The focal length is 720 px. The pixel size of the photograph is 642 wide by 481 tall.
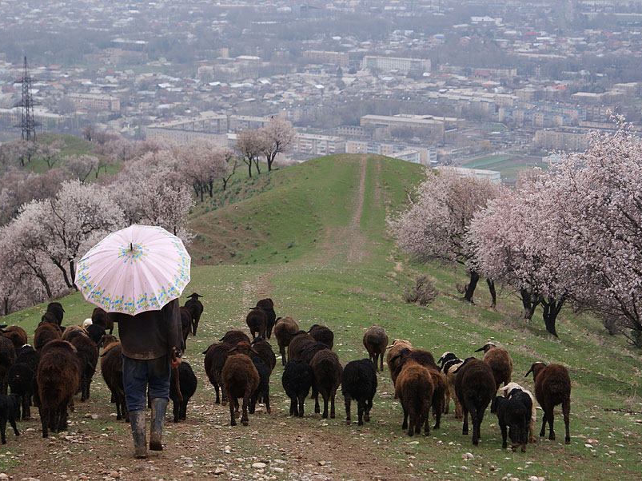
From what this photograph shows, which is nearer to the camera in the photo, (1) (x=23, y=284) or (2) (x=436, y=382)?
(2) (x=436, y=382)

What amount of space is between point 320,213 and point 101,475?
55819 mm

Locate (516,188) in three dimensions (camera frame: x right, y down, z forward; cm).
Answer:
(1355, -357, 4961)

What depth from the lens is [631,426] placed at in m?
16.3

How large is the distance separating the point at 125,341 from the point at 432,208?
35059mm

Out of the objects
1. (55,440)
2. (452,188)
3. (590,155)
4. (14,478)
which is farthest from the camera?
(452,188)

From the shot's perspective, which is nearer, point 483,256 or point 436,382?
point 436,382

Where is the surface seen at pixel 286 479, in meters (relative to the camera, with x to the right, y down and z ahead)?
(-0.50, 3.44, 10.42)

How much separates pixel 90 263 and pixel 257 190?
67.8m

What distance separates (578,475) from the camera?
1188 cm

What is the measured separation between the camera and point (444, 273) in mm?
52171

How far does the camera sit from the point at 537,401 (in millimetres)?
15252

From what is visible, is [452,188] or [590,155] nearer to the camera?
[590,155]

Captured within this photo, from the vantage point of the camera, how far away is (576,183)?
23.7 m

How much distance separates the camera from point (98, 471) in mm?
10042

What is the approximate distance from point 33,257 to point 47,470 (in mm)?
40157

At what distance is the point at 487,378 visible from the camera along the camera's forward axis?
13.2 metres

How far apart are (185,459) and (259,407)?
4482 millimetres

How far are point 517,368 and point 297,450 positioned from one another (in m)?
11.8

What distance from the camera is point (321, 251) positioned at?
54.0m

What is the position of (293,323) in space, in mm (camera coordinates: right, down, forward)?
(-749, 2282, 19910)

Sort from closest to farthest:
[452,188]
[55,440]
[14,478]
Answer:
[14,478]
[55,440]
[452,188]

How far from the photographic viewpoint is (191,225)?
65.3 m
